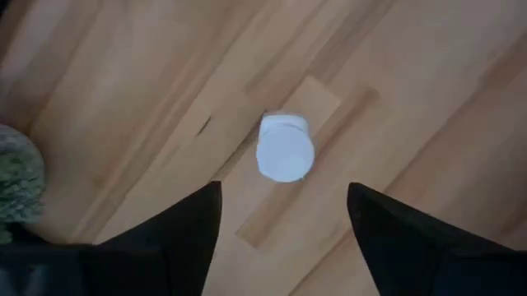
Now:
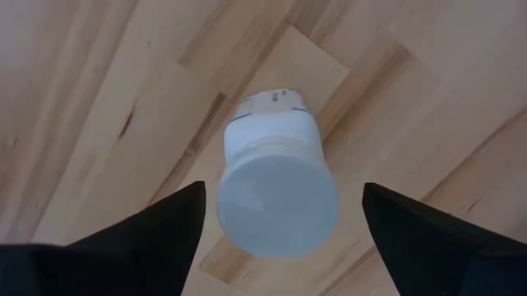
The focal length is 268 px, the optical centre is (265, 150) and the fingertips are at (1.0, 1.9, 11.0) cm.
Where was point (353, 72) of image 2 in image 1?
[343, 102]
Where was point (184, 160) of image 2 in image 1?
[237, 152]
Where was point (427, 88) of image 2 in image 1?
[387, 114]
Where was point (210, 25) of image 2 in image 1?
[264, 71]
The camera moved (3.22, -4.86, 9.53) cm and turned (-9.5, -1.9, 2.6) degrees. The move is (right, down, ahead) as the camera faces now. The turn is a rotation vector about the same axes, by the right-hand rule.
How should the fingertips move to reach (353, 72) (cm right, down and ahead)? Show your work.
In image 1: (343, 102)
Lens distortion: small
Without the rotation = (343, 102) rotated by (9.5, 1.9, -2.6) degrees = (353, 50)
Parallax in y = 50 − 72 = -22 px
Pixels from centre = 50 − 150 = -100 px
Depth = (focal length × move down − pixels from centre × move ahead) ÷ parallax = (268 × (-4.86) − (-100) × 9.53) ÷ (-22) = (-1302.48 − (-953)) ÷ (-22) = -349.48 ÷ (-22) = 15.9 cm
Right of the camera = (x − centre x) × depth ÷ focal length = (353 − 265) × 15.9 ÷ 268 = 5.2 cm
Down from the camera = (y − centre y) × depth ÷ focal length = (72 − 150) × 15.9 ÷ 268 = -4.6 cm
From the fingertips = (right, down, depth) − fingertips = (5.2, -4.6, 15.9) − (1.0, 1.9, 11.0) = (4.2, -6.5, 4.9) cm
If I closed now, would that point be between the fingertips? no
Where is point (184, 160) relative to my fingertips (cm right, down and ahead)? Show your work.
In image 1: (237, 152)
Lens distortion: small
Without the rotation = (237, 152) rotated by (9.5, 1.9, -2.6) degrees = (245, 108)
Parallax in x = 245 − 184 = 61 px
Pixels from centre = 245 − 265 = -20 px
Depth = (focal length × move right − pixels from centre × move ahead) ÷ parallax = (268 × 3.22 − (-20) × 9.53) ÷ 61 = (862.96 − (-190.6)) ÷ 61 = 1053.56 ÷ 61 = 17.3 cm
Right of the camera = (x − centre x) × depth ÷ focal length = (184 − 265) × 17.3 ÷ 268 = -5.2 cm
Down from the camera = (y − centre y) × depth ÷ focal length = (160 − 150) × 17.3 ÷ 268 = 0.6 cm
From the fingertips = (right, down, depth) − fingertips = (-5.2, 0.6, 17.3) − (1.0, 1.9, 11.0) = (-6.2, -1.3, 6.3) cm
If I closed now, would that point be between the fingertips? no
